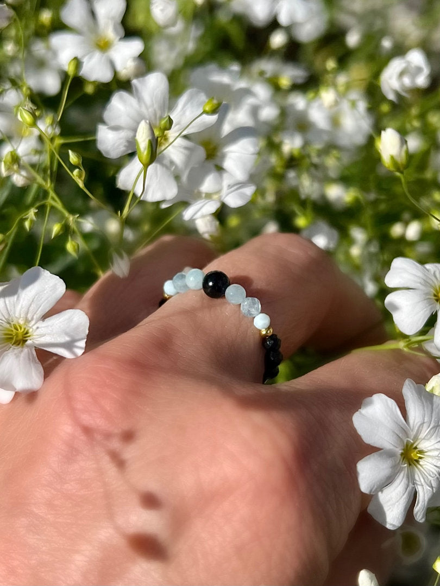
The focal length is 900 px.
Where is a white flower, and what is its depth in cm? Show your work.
Pixel: (167, 139)
Edges: (153, 201), (154, 72)
Apparent size = sqrt((154 - 153)**2 + (201 - 72)**2) = 129 px
Real size ~ 2.3 cm
Depth = focal length * real size / apparent size = 900 * 2.3 / 129 = 16.0 cm
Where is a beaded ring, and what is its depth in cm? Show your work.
Pixel: (234, 298)
Edges: (182, 271), (282, 355)
Apparent size = sqrt((282 - 182)**2 + (355 - 271)**2) = 131 px
Real size ~ 2.2 cm
Depth = focal length * real size / apparent size = 900 * 2.2 / 131 = 15.1 cm
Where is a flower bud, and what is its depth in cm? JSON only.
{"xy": [146, 144], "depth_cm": 14.4}
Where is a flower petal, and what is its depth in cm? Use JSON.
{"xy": [393, 501], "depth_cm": 13.7}
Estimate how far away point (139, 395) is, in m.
0.134
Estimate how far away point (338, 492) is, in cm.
13.5
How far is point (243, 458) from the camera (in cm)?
12.8
